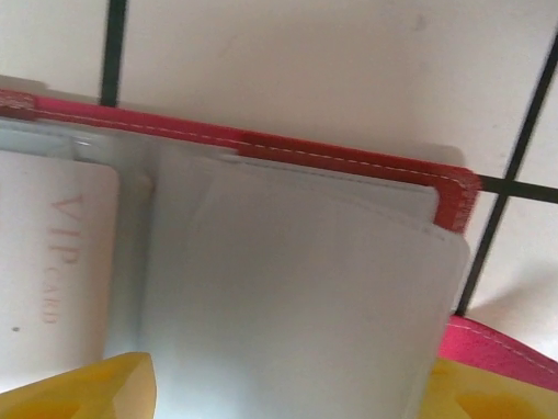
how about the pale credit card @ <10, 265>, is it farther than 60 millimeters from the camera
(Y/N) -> Y
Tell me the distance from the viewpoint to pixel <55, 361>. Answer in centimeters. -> 9.8 centimeters
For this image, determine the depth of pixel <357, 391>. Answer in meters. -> 0.090 meters
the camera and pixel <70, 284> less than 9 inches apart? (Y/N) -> Y
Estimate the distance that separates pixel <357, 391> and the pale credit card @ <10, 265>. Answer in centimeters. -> 7.8 centimeters
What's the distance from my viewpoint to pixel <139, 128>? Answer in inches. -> 3.6 inches
